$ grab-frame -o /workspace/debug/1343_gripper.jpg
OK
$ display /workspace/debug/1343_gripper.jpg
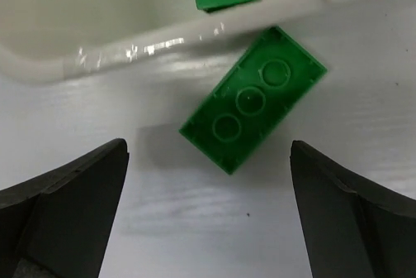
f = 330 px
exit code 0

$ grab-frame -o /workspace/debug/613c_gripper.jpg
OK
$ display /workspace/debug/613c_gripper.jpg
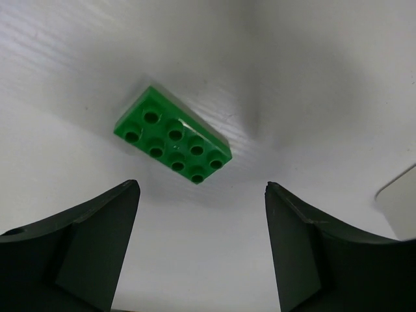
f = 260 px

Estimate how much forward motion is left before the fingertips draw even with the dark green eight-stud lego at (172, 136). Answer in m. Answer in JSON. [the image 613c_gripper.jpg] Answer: {"value_m": 0.015}
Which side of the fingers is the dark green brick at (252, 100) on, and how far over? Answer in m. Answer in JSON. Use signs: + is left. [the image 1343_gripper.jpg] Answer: {"left_m": -0.020}
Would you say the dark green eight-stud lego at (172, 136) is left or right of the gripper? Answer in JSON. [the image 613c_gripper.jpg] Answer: {"value": "left"}
